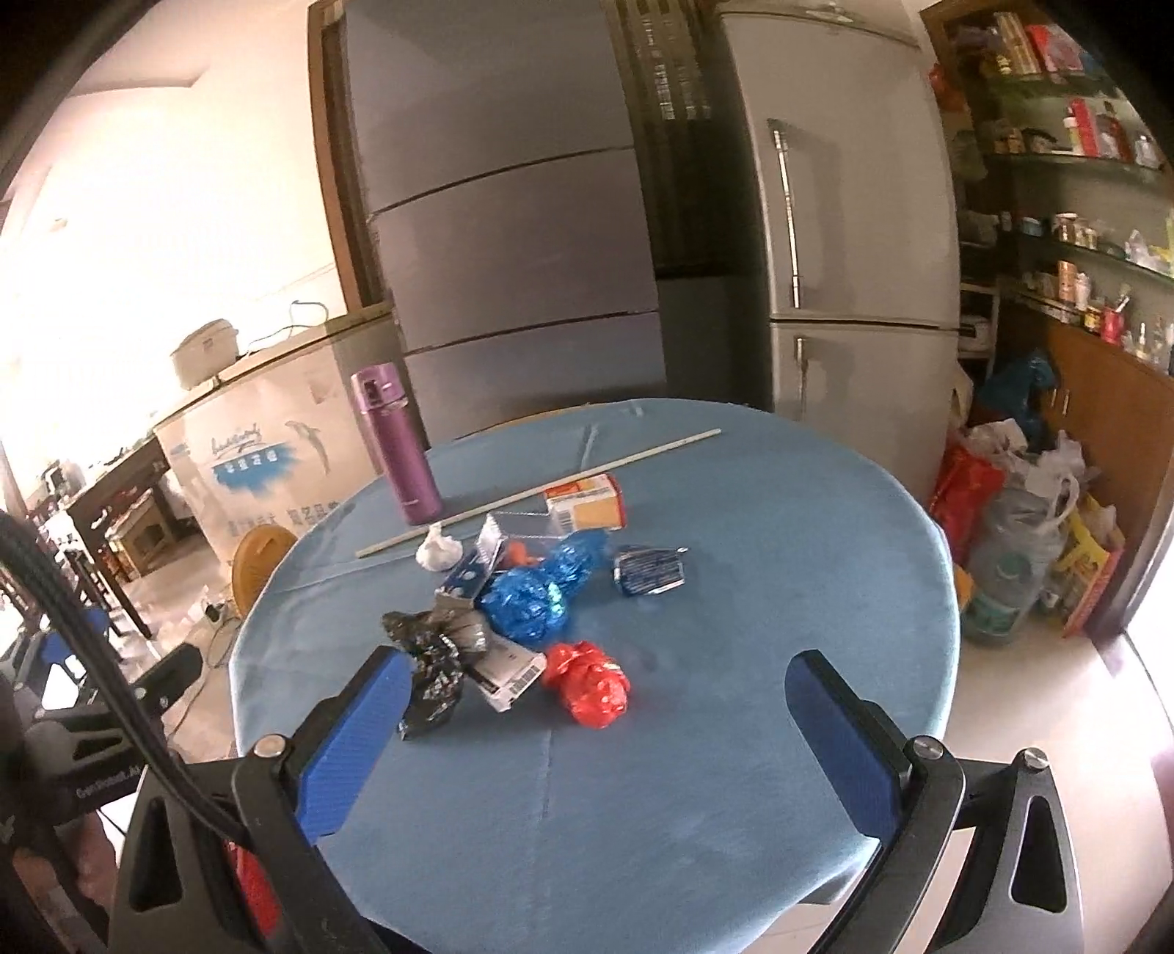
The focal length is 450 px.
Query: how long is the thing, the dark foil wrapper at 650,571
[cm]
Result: 6.9 cm
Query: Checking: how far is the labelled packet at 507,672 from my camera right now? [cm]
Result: 30.4 cm
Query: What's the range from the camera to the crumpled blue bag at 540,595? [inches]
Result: 14.4 in
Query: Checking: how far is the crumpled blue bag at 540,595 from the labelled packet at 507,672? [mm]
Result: 79 mm
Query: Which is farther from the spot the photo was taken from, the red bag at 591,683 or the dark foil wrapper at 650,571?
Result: the dark foil wrapper
